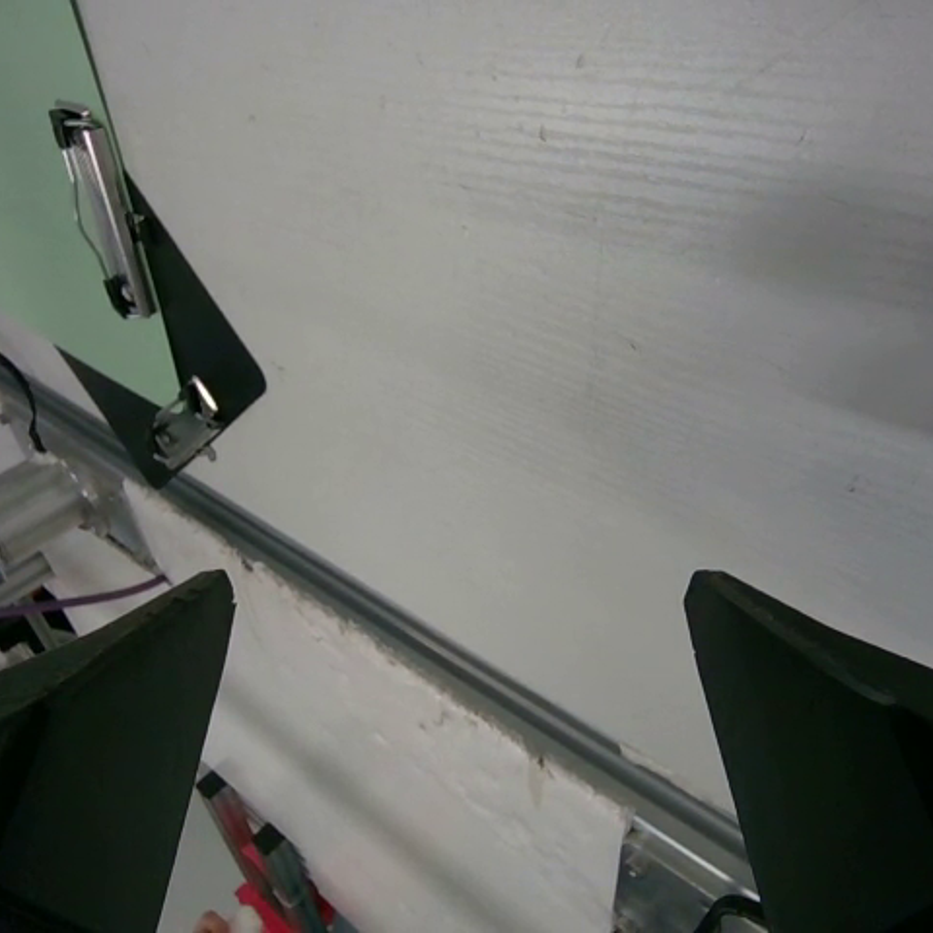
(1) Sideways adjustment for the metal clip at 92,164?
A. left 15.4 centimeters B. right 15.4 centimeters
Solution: A
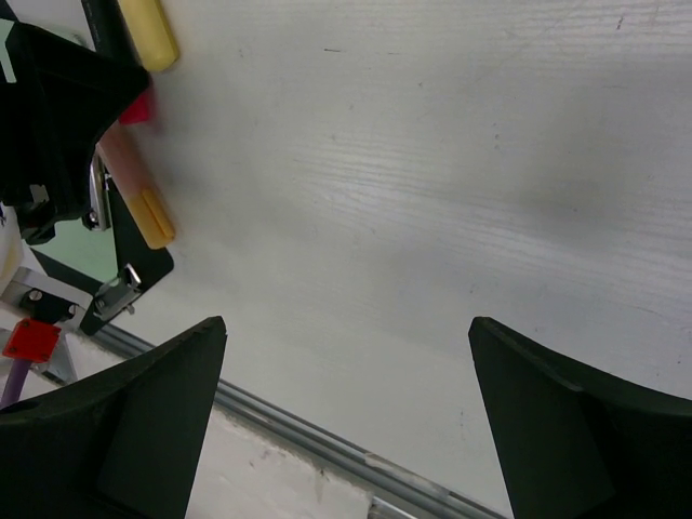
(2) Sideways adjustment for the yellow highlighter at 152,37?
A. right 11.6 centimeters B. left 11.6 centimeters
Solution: B
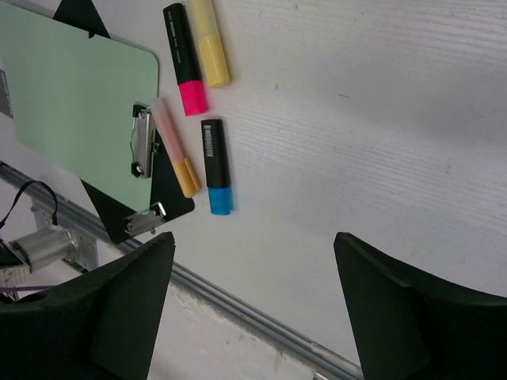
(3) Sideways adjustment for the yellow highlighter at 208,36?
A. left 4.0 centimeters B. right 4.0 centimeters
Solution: A
